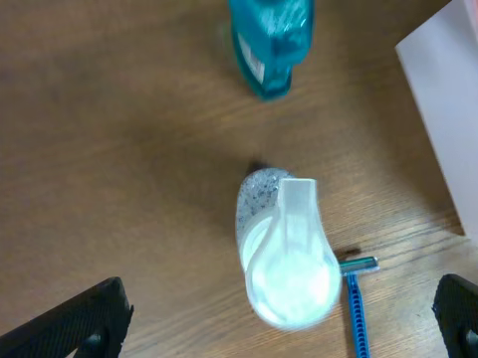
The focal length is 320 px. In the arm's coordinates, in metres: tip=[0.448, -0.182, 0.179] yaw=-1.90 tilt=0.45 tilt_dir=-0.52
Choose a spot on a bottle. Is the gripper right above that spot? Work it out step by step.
Bottle: at (288, 258)
Where the gripper would land: (277, 272)
Gap right in the picture ≈ 0.003 m
Gap up in the picture ≈ 0.005 m
Picture right, in the arm's axes = (cos(yaw), sin(yaw)) = (cos(-1.90), sin(-1.90)) = (-0.323, -0.946)
Picture up, in the arm's axes = (-sin(yaw), cos(yaw)) = (0.946, -0.323)
Move = gap right · picture right + gap up · picture up = 0.003 · (-0.323, -0.946) + 0.005 · (0.946, -0.323) = (0.004, -0.004) m
Target = tip + move = (0.448, -0.182) + (0.004, -0.004) = (0.452, -0.186) m
Length of the move = √(0.004² + (-0.004)²) = 0.006 m
Lined up (within 0.02 m)? 0.006 < 0.02, so yes
